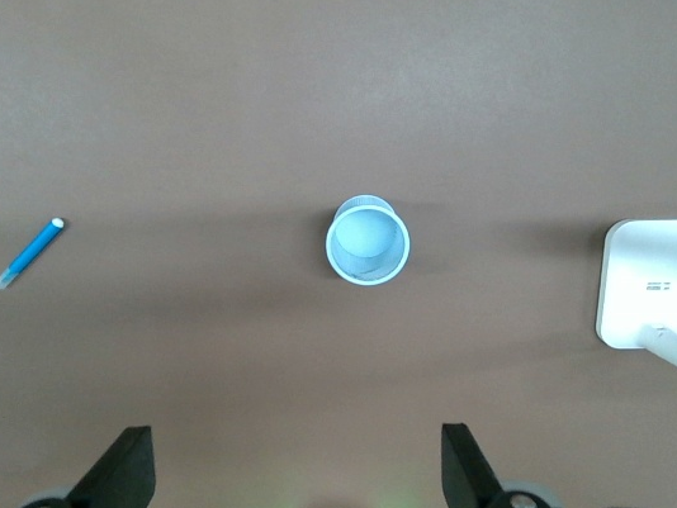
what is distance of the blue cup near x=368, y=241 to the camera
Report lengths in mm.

621 mm.

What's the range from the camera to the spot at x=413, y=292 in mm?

Roughly 645 mm.

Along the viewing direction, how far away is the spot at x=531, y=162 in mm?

Estimated at 603 mm.

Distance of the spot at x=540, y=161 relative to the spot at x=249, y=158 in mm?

The distance is about 359 mm.

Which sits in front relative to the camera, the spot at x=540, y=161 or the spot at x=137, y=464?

I'd say the spot at x=137, y=464.

